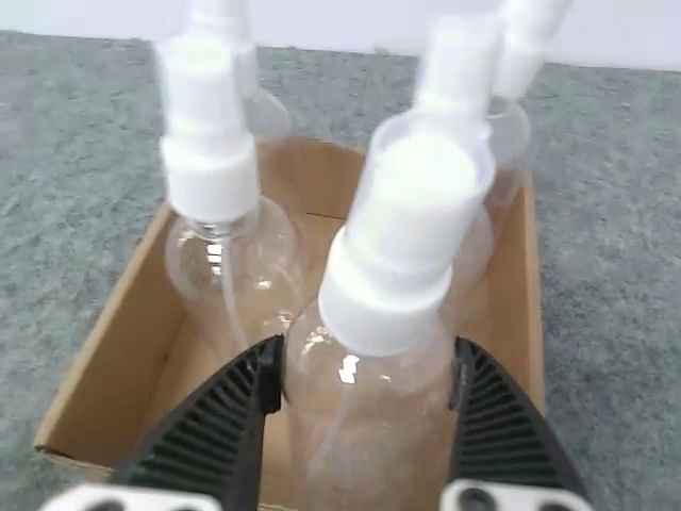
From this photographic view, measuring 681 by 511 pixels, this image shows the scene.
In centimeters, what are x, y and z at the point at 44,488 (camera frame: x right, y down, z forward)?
(-12.2, 9.2, 19.0)

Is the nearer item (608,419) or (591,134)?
(608,419)

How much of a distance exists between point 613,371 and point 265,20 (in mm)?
337

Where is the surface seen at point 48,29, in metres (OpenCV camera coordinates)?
(-0.239, -0.180, 0.378)

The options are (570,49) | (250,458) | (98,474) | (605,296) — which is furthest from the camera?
(570,49)

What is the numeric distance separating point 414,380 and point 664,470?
0.156 metres

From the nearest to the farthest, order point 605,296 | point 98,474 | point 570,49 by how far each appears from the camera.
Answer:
point 98,474 → point 605,296 → point 570,49

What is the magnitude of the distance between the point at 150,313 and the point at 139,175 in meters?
0.117

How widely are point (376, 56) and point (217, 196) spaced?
0.295 meters

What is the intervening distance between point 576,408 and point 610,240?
0.104 meters

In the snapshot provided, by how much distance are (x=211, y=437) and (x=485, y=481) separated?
54mm

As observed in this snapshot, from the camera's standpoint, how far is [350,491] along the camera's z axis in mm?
139

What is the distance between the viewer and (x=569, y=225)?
0.276 meters

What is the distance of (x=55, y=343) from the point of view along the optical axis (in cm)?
22.6

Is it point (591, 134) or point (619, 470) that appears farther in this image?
point (591, 134)

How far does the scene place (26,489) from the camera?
0.190 metres

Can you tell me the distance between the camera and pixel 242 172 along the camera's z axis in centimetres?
12.3

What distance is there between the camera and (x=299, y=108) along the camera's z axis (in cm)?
34.4

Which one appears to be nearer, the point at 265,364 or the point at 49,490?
the point at 265,364

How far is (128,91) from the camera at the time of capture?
34.6 cm

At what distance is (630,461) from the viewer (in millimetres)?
200

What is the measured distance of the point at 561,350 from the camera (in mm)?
230

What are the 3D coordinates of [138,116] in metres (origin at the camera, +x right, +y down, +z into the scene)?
(-0.144, -0.095, 0.328)
